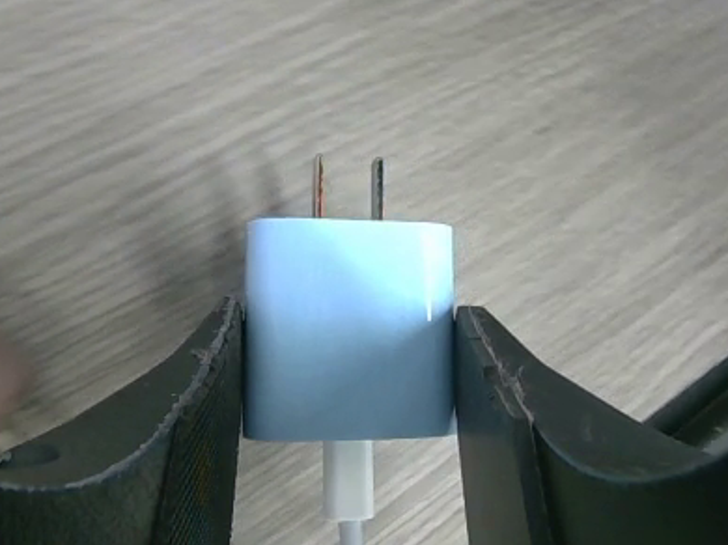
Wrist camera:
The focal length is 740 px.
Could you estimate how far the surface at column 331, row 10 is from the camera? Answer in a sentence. The distance between the lens and the surface at column 331, row 10 is 7.4 inches.
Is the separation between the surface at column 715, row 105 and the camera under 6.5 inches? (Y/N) N.
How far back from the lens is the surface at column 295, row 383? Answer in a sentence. The estimated depth of the surface at column 295, row 383 from the camera is 5.3 inches.
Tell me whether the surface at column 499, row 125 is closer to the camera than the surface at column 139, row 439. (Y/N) N.
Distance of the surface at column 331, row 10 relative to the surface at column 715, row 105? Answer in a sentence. Taking depth into account, the surface at column 715, row 105 and the surface at column 331, row 10 are 5.3 inches apart.
